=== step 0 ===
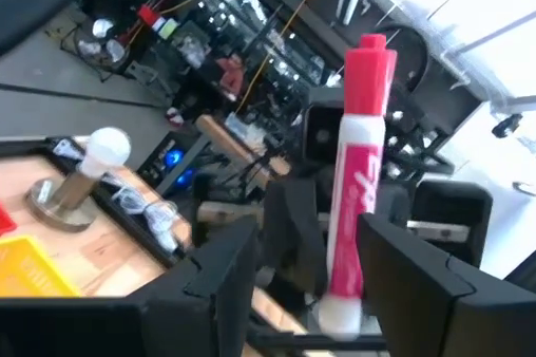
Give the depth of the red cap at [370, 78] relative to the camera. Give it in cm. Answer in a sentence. The depth of the red cap at [370, 78] is 12.6cm.
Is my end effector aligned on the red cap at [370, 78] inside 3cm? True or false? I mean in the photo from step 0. false
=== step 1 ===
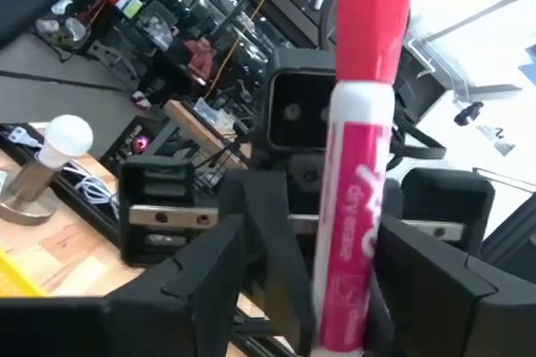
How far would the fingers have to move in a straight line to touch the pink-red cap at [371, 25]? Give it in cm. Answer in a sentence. The pink-red cap at [371, 25] lies roughly 6.2cm from the fingertips.
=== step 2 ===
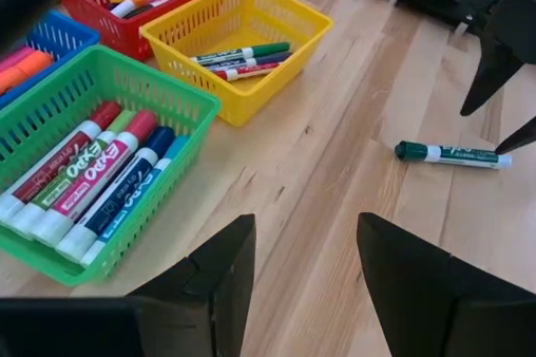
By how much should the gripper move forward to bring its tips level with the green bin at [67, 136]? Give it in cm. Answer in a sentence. Looking down the gripper's axis, the fingertips are behind the green bin at [67, 136] by 15.0cm.
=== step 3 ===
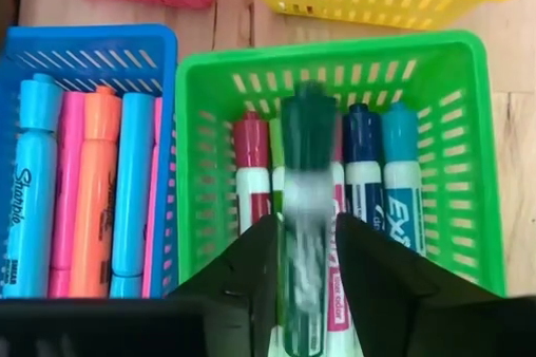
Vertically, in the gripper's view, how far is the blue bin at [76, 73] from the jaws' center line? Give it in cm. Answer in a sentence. According to the wrist camera, the blue bin at [76, 73] sits relative to the claw's center line at 4.4cm up.
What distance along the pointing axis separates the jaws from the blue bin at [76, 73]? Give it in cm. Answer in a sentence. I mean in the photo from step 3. Depth-wise, along the approach, the blue bin at [76, 73] lies in front of the fingers by 7.6cm.
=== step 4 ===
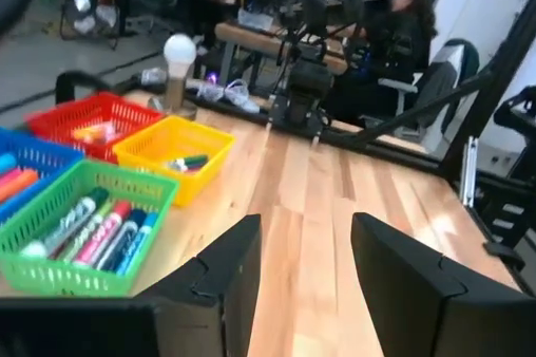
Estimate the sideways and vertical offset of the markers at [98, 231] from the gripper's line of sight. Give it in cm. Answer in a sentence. To aim the arm at the markers at [98, 231], jog it 19.1cm left and 11.7cm down.
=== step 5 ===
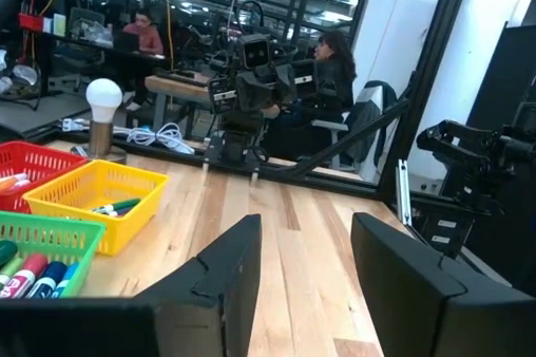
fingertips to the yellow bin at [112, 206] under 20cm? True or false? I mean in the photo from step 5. false
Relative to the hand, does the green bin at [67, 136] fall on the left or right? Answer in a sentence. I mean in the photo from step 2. Measured against the claw, the green bin at [67, 136] lies left.
